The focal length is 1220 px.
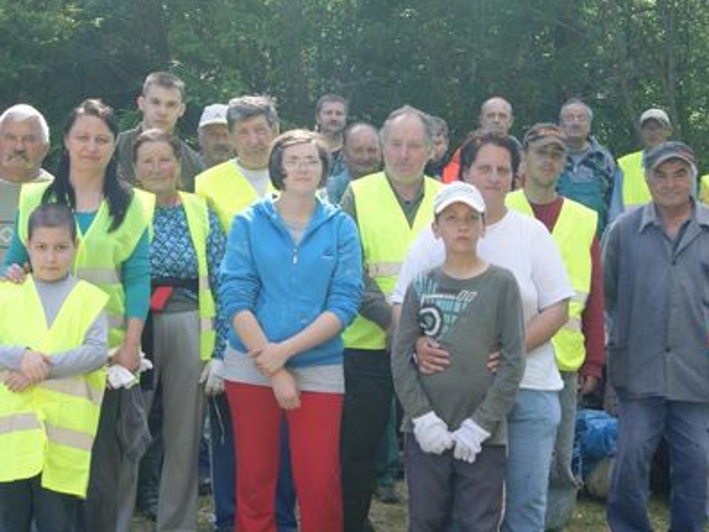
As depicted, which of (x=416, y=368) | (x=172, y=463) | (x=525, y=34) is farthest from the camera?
(x=525, y=34)

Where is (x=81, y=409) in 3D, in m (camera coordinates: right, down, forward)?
(-1.00, 0.53, 4.44)

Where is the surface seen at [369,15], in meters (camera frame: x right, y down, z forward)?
(0.18, -2.94, 14.24)

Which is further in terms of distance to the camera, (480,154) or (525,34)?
(525,34)

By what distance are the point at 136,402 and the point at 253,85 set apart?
9.87 m

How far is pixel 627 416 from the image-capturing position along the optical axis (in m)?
5.83

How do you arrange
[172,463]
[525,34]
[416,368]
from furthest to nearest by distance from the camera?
[525,34] > [172,463] > [416,368]

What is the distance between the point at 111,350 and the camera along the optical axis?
15.8ft

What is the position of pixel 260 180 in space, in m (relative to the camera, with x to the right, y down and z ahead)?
(-0.45, -0.41, 5.85)

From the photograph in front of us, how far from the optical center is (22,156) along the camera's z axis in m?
5.14

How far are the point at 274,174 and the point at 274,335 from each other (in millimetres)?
668

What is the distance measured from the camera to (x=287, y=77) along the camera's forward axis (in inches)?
567

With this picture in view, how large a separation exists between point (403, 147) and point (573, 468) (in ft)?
7.71

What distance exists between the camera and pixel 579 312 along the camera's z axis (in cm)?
541

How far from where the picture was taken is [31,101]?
1512 cm

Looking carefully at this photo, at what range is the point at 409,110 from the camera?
212 inches

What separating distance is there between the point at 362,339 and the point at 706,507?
1.82m

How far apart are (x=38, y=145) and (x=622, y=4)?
28.1 ft

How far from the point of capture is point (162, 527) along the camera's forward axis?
5.57m

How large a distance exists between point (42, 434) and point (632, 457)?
9.13 ft

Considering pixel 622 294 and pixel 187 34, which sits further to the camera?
pixel 187 34

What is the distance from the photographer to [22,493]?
4383 mm

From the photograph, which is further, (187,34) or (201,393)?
(187,34)
